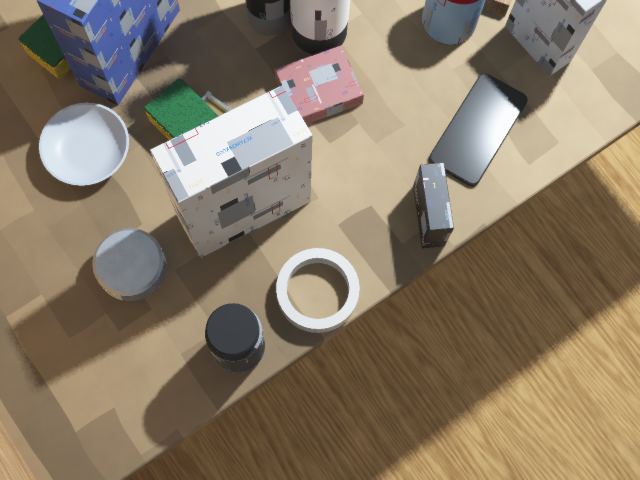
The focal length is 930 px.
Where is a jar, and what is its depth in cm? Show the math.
Location: (235, 337)
Endpoints: (210, 350), (260, 325)
Size in the image = sqrt((260 - 210)^2 + (350 - 325)^2) = 56 px
True size: about 6.1 cm
Depth = focal length * true size / size in the image = 930 * 6.1 / 56 = 101.3 cm
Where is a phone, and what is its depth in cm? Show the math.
Location: (478, 129)
Endpoints: (455, 115), (502, 143)
Size in the image = sqrt((502 - 455)^2 + (143 - 115)^2) = 55 px
True size: about 7.1 cm
Depth = focal length * true size / size in the image = 930 * 7.1 / 55 = 120.1 cm
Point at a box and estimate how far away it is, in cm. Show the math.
Location: (433, 205)
Endpoints: (427, 164), (438, 246)
Size in the image = sqrt((438 - 427)^2 + (246 - 164)^2) = 83 px
True size: about 10.4 cm
Depth = focal length * true size / size in the image = 930 * 10.4 / 83 = 116.5 cm
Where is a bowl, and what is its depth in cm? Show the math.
Location: (84, 144)
Endpoints: (39, 144), (128, 144)
Size in the image = 128 - 39 = 89 px
True size: about 11.1 cm
Depth = focal length * true size / size in the image = 930 * 11.1 / 89 = 116.0 cm
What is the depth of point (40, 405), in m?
1.096
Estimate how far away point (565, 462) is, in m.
1.737
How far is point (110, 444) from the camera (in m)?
1.085
